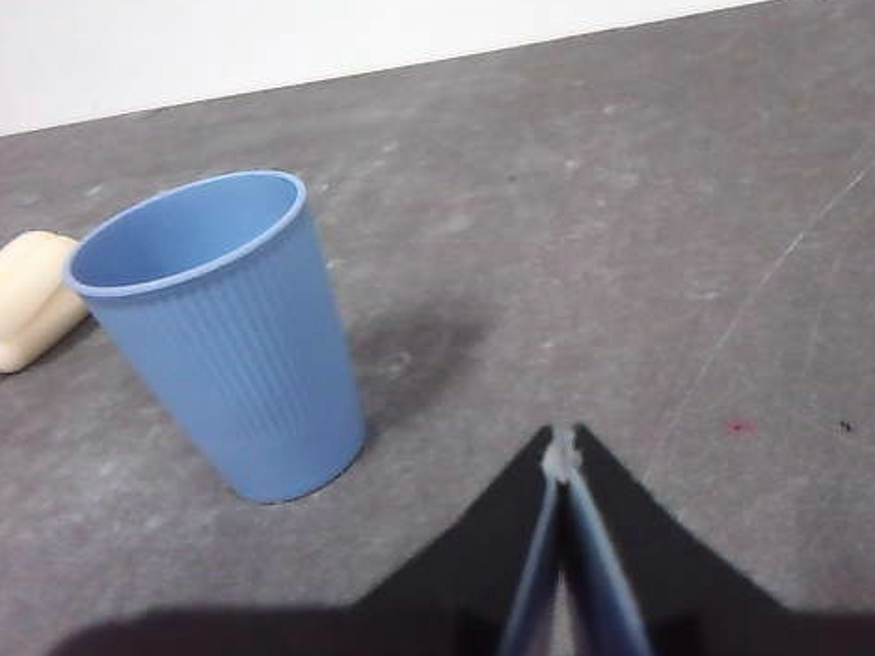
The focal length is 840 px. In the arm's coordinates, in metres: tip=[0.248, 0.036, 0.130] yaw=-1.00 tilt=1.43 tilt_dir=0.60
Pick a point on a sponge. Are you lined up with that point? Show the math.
Sponge: at (21, 300)
Spot straight below the gripper: below the picture
Offset right in the picture ≈ -0.302 m
Offset up in the picture ≈ 0.275 m
Picture right, in the arm's axes = (cos(yaw), sin(yaw)) = (cos(-1.00), sin(-1.00)) = (0.540, -0.841)
Picture up, in the arm's axes = (-sin(yaw), cos(yaw)) = (0.841, 0.540)
Move = offset right · picture right + offset up · picture up = -0.302 · (0.540, -0.841) + 0.275 · (0.841, 0.540) = (0.068, 0.402) m
Target = tip + move = (0.248, 0.036) + (0.068, 0.402) = (0.316, 0.438) m
Length of the move = √(0.068² + 0.402²) = 0.408 m
Lined up (within 0.02 m)? 0.408 ≥ 0.02, so no
